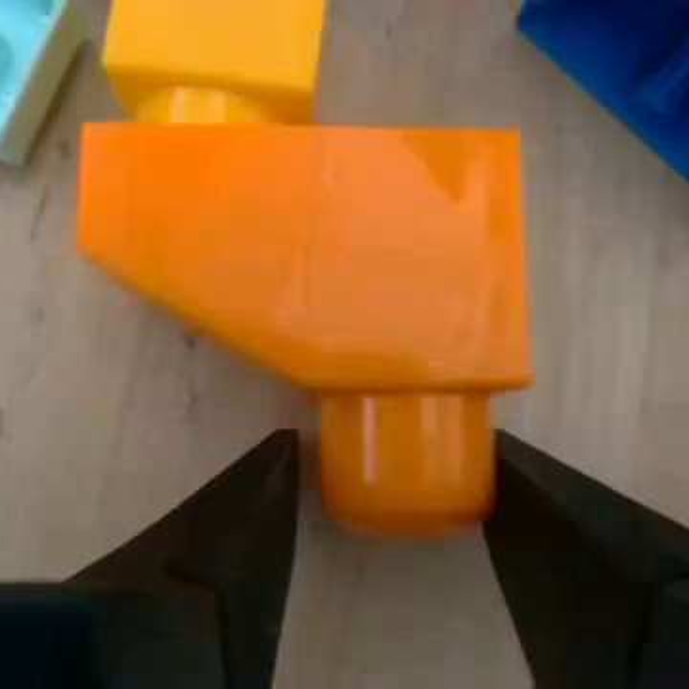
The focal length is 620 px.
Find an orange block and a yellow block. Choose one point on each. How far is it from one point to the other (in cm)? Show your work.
Orange block: pixel (322, 238), depth ~ 8.5 cm
Yellow block: pixel (217, 48), depth ~ 9.0 cm
Offset in the image plane ~ 3.2 cm
Depth offset = 9.0 - 8.5 = 0.5 cm
Straight-line distance = sqrt(offset in the image plane**2 + depth offset**2) = sqrt(3.2**2 + 0.5**2) = 3.2 cm
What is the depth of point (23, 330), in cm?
11.2
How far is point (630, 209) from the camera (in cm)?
12.3
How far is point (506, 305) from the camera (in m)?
0.086
